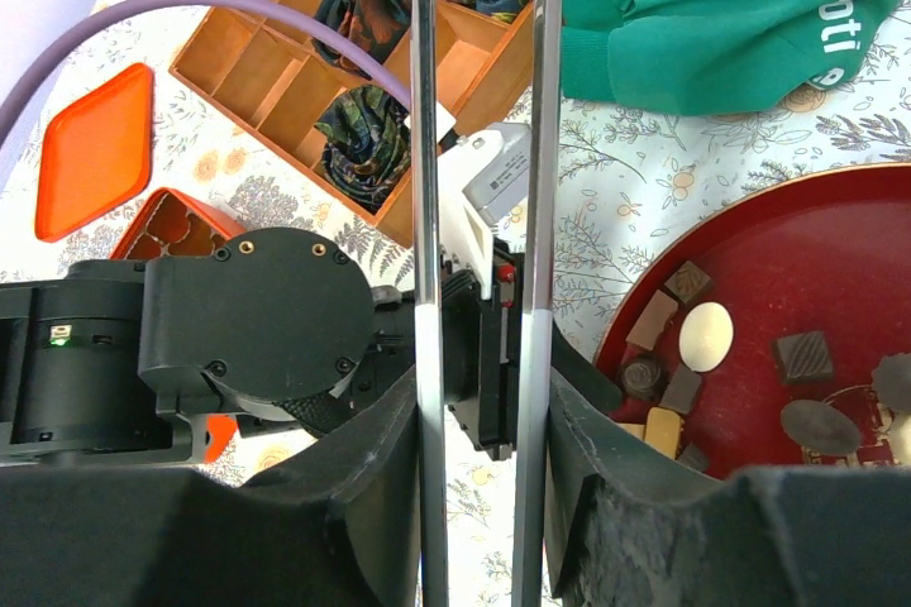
the red plate near (863, 253) distance from fingertips: 0.263 m.
